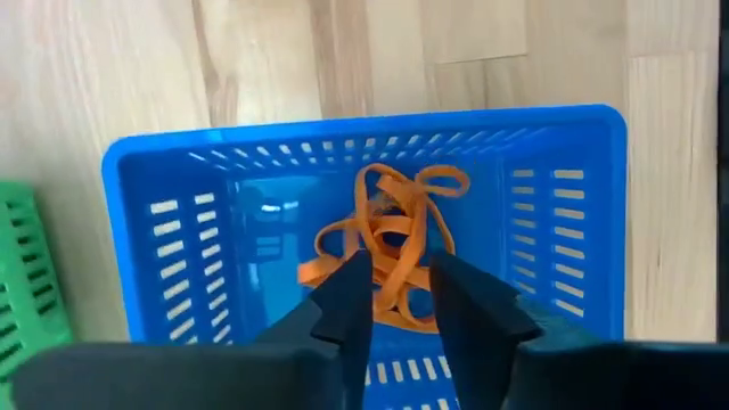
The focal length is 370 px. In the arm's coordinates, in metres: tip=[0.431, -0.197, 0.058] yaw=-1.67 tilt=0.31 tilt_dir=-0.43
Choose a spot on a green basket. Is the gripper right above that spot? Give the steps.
Green basket: at (34, 320)
Where the gripper would land: (384, 251)
Gap right in the image ≈ -0.133 m
Gap up in the image ≈ -0.024 m
Image right, in the arm's axes = (cos(yaw), sin(yaw)) = (cos(-1.67), sin(-1.67)) = (-0.099, -0.995)
Image up, in the arm's axes = (-sin(yaw), cos(yaw)) = (0.995, -0.099)
Move = gap right × image right + gap up × image up = -0.133 × (-0.099, -0.995) + (-0.024) × (0.995, -0.099) = (-0.011, 0.135) m
Goal = tip + move = (0.431, -0.197) + (-0.011, 0.135) = (0.420, -0.062) m
Length of the move = √((-0.011)² + 0.135²) = 0.135 m
Lined up (within 0.02 m)? 0.135 ≥ 0.02, so no
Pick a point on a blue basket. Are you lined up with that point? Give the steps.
Blue basket: at (226, 194)
Where the gripper would land: (384, 251)
Gap right in the image ≈ -0.065 m
Gap up in the image ≈ 0.023 m
Image right, in the arm's axes = (cos(yaw), sin(yaw)) = (cos(-1.67), sin(-1.67)) = (-0.099, -0.995)
Image up, in the arm's axes = (-sin(yaw), cos(yaw)) = (0.995, -0.099)
Move = gap right × image right + gap up × image up = -0.065 × (-0.099, -0.995) + 0.023 × (0.995, -0.099) = (0.029, 0.062) m
Goal = tip + move = (0.431, -0.197) + (0.029, 0.062) = (0.460, -0.135) m
Length of the move = √(0.029² + 0.062²) = 0.068 m
Lined up (within 0.02 m)? 0.068 ≥ 0.02, so no
